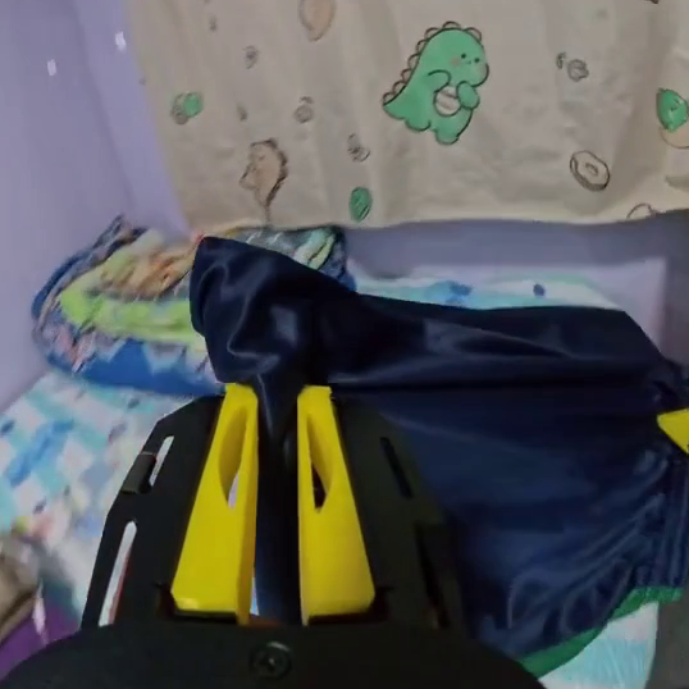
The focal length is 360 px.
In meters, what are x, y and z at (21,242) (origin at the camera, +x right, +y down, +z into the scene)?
(-1.296, -0.471, 1.073)

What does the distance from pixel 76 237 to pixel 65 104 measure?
65.0 centimetres

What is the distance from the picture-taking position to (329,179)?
3.372 feet

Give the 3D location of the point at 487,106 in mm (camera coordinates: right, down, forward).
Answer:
(359, -568, 749)

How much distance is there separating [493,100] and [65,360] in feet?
5.165

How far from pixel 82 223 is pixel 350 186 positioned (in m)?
1.201

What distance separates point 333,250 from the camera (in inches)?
47.31

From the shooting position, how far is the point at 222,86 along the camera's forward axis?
3.222 feet

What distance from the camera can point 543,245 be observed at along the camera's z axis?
985 mm

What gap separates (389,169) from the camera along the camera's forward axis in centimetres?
93.3

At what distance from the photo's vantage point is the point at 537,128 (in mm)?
730

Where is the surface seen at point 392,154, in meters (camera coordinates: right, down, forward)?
(0.141, -0.505, 0.906)

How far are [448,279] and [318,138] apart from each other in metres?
0.598

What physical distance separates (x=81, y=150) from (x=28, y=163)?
25.3 cm

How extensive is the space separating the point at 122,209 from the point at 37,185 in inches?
16.76

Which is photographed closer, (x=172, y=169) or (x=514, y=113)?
(x=514, y=113)

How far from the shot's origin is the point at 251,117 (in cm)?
101.7

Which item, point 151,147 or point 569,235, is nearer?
point 569,235

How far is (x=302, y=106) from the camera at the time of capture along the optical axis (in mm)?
937

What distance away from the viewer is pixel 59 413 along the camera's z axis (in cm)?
96.3

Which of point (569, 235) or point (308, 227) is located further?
point (308, 227)
